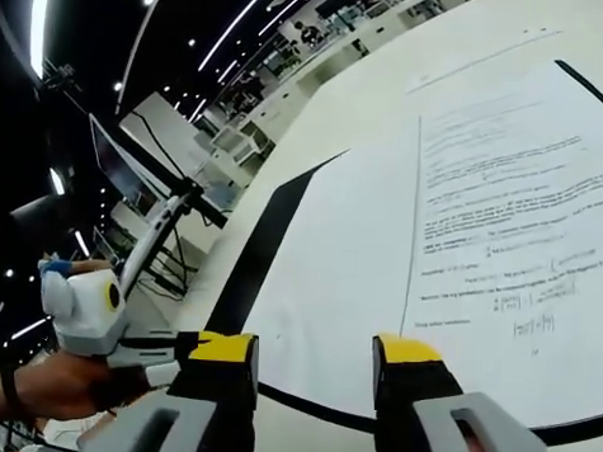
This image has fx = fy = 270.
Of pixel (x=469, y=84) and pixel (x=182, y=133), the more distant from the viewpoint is pixel (x=182, y=133).
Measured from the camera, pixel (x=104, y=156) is 479 millimeters away.
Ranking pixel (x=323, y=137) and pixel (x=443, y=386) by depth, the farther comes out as pixel (x=323, y=137).
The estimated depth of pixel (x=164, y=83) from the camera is 4222 millimeters.
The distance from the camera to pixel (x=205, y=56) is 4463 millimeters.
